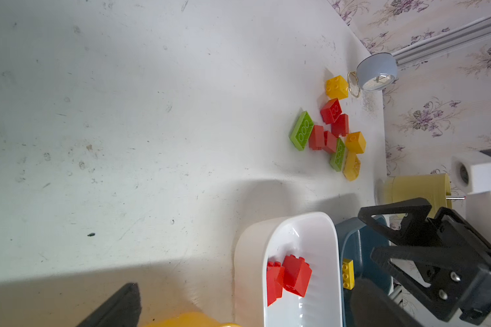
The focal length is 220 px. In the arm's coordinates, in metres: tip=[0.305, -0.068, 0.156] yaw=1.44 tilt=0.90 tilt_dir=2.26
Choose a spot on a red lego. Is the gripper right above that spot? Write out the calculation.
Red lego: at (297, 277)
Where the gripper would land: (141, 244)
Gap right in the image ≈ 0.201 m
Gap up in the image ≈ -0.061 m
Image right, in the arm's axes = (cos(yaw), sin(yaw)) = (cos(1.44), sin(1.44)) = (0.130, 0.991)
Image up, in the arm's axes = (-sin(yaw), cos(yaw)) = (-0.991, 0.130)
Move = gap right × image right + gap up × image up = 0.201 × (0.130, 0.991) + (-0.061) × (-0.991, 0.130) = (0.087, 0.191) m
New position = tip + move = (0.305, -0.068) + (0.087, 0.191) = (0.392, 0.123) m
Distance to move = √(0.087² + 0.191²) = 0.210 m
Lined up (within 0.02 m)? 0.210 ≥ 0.02, so no
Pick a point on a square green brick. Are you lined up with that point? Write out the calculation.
Square green brick: at (336, 161)
Where the gripper would land: (141, 244)
Gap right in the image ≈ 0.378 m
Gap up in the image ≈ 0.115 m
Image right, in the arm's axes = (cos(yaw), sin(yaw)) = (cos(1.44), sin(1.44)) = (0.130, 0.991)
Image up, in the arm's axes = (-sin(yaw), cos(yaw)) = (-0.991, 0.130)
Move = gap right × image right + gap up × image up = 0.378 × (0.130, 0.991) + 0.115 × (-0.991, 0.130) = (-0.065, 0.390) m
New position = tip + move = (0.305, -0.068) + (-0.065, 0.390) = (0.240, 0.322) m
Distance to move = √((-0.065)² + 0.390²) = 0.395 m
Lined up (within 0.02 m)? 0.395 ≥ 0.02, so no
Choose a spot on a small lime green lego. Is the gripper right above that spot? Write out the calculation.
Small lime green lego: at (302, 132)
Where the gripper would land: (141, 244)
Gap right in the image ≈ 0.249 m
Gap up in the image ≈ 0.150 m
Image right, in the arm's axes = (cos(yaw), sin(yaw)) = (cos(1.44), sin(1.44)) = (0.130, 0.991)
Image up, in the arm's axes = (-sin(yaw), cos(yaw)) = (-0.991, 0.130)
Move = gap right × image right + gap up × image up = 0.249 × (0.130, 0.991) + 0.150 × (-0.991, 0.130) = (-0.116, 0.266) m
New position = tip + move = (0.305, -0.068) + (-0.116, 0.266) = (0.189, 0.198) m
Distance to move = √((-0.116)² + 0.266²) = 0.290 m
Lined up (within 0.02 m)? 0.290 ≥ 0.02, so no
